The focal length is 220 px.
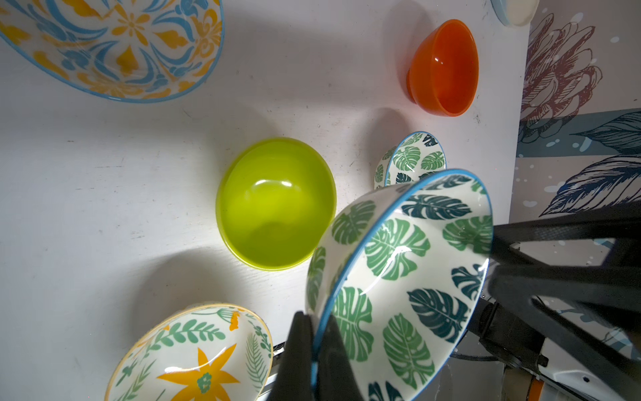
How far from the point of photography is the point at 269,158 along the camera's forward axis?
0.211 metres

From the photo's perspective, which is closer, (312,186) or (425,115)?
(312,186)

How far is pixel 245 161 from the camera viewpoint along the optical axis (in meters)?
0.189

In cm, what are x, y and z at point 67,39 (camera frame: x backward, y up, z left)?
(-15.4, 10.1, 17.2)

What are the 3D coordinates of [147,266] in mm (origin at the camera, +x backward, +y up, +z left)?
(-203, -59, 153)

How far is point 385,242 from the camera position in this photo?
150mm

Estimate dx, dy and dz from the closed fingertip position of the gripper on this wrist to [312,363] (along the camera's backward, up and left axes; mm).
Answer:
(22, -1, 1)

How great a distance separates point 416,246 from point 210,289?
20.4 centimetres

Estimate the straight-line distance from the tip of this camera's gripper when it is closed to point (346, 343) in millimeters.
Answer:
57

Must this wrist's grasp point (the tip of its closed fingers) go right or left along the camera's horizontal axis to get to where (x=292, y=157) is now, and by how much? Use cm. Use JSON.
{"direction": "left", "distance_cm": 2.3}

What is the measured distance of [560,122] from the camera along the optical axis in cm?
52.0

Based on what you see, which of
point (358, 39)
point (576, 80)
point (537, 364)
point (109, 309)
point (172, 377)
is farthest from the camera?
point (576, 80)

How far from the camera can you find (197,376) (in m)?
0.225

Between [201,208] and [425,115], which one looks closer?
[201,208]

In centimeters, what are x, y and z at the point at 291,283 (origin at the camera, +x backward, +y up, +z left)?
(-27.8, -10.1, 3.1)

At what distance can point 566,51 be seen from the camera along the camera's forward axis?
1.630 feet

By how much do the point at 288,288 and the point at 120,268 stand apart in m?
0.166

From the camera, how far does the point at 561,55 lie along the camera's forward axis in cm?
50.3

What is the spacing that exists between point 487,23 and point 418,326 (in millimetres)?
532

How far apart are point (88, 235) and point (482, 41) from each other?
2.035 feet

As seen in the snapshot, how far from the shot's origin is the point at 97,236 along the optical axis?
0.184 m

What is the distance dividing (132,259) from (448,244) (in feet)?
0.826

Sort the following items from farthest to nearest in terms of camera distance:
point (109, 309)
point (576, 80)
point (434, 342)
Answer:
1. point (576, 80)
2. point (109, 309)
3. point (434, 342)

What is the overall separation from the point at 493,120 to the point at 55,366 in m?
0.706

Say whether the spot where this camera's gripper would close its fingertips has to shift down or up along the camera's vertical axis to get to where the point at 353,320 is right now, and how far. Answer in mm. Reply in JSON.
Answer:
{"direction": "down", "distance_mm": 25}

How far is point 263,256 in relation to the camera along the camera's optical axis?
0.685 ft

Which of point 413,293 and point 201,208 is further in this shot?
point 201,208
